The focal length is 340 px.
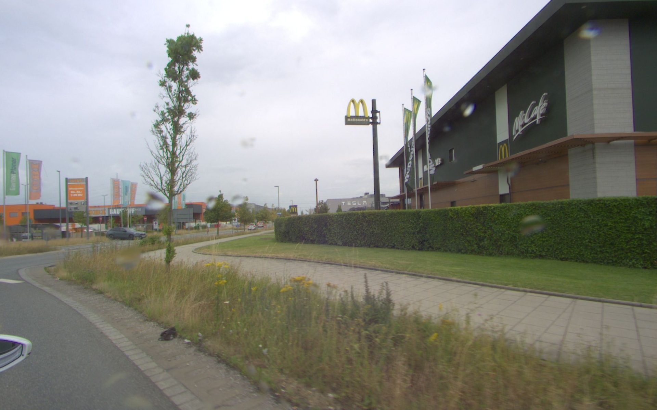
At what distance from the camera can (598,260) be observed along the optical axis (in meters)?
8.74

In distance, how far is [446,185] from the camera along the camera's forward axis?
30990 mm

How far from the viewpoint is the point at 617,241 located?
8.43 meters

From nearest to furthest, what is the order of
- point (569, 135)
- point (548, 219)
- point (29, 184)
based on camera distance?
point (548, 219), point (569, 135), point (29, 184)

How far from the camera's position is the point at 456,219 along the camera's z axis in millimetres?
11762

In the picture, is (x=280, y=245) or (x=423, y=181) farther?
(x=423, y=181)

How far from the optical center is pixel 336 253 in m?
12.6

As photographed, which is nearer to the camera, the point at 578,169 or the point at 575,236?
the point at 575,236

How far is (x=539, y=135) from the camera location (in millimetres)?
17055

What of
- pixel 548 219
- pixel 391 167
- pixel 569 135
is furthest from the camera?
pixel 391 167

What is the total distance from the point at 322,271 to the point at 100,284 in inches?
208

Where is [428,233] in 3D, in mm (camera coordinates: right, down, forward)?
(3777, 813, 12718)

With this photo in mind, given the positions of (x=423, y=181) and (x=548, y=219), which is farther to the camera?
(x=423, y=181)

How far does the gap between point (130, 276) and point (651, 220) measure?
40.0ft

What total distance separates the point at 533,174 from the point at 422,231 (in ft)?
28.9

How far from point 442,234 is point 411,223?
4.47 ft

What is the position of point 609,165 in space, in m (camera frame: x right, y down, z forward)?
(11.18, -1.75, 13.41)

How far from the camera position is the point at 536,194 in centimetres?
1737

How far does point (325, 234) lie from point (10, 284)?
38.7 ft

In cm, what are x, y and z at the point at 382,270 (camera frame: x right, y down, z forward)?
(140, 149, 880)

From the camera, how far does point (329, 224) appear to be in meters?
16.9

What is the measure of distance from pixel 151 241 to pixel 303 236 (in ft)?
36.6

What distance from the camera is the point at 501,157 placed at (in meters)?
20.9
